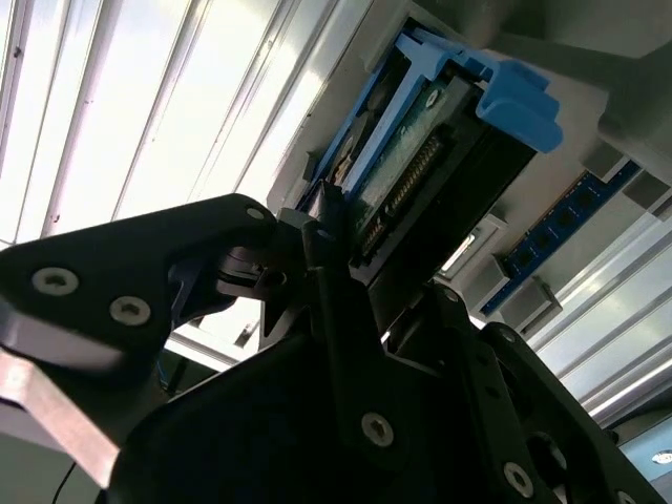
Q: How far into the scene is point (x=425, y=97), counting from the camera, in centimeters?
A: 11.9
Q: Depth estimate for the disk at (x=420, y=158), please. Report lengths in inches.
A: 4.0
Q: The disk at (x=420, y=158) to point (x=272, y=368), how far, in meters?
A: 0.061
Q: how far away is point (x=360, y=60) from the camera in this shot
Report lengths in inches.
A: 8.7
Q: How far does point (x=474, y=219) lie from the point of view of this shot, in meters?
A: 0.100
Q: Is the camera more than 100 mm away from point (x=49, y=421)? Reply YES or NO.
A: NO.
